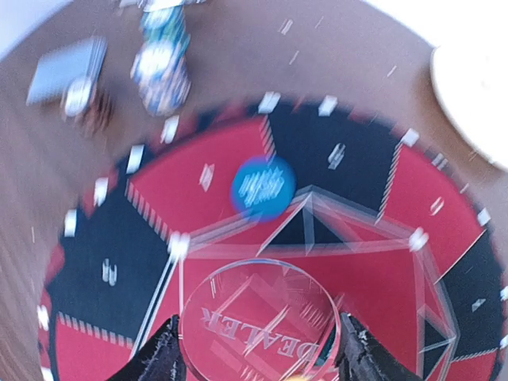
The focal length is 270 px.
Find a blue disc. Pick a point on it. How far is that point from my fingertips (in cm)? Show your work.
Where the fingertips would meet: pixel (262, 332), depth ≈ 9.2 cm
Blue disc: pixel (263, 186), depth ≈ 21.7 cm
Ahead = object depth − fingertip depth = 21.7 − 9.2 = 12.5 cm
Right of the fingertips ≈ 0.3 cm
Down from the fingertips ≈ -5.6 cm
Total distance = √(ahead² + right² + down²) = √(12.5² + 0.3² + (-5.6)²) = 13.7 cm
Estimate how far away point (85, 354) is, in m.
0.17
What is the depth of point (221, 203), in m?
0.22
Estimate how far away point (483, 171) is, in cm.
25.0
